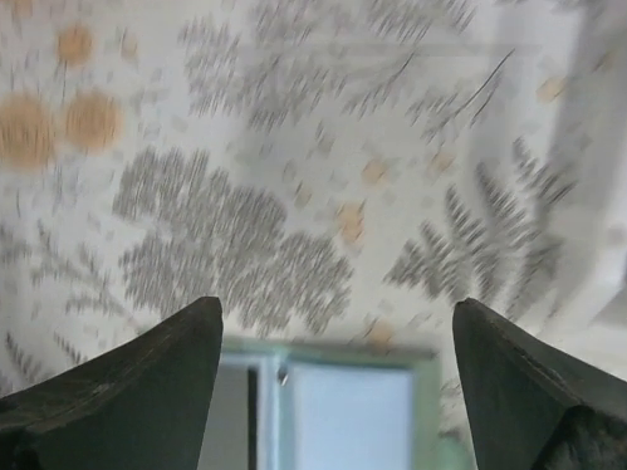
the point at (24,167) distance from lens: 291 millimeters
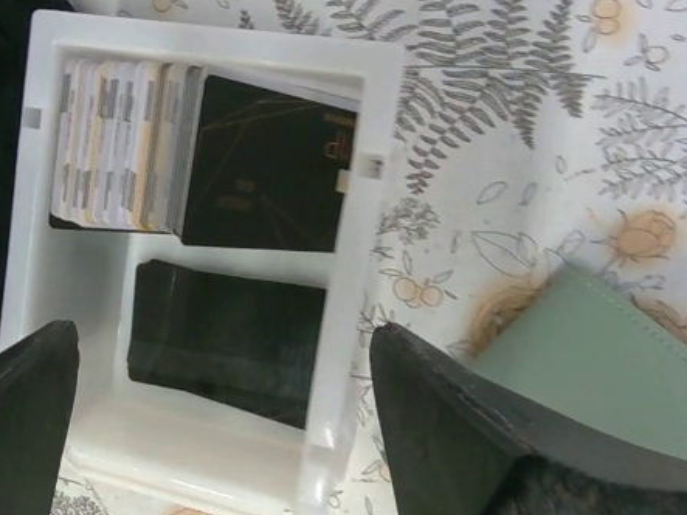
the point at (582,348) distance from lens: 250 millimeters
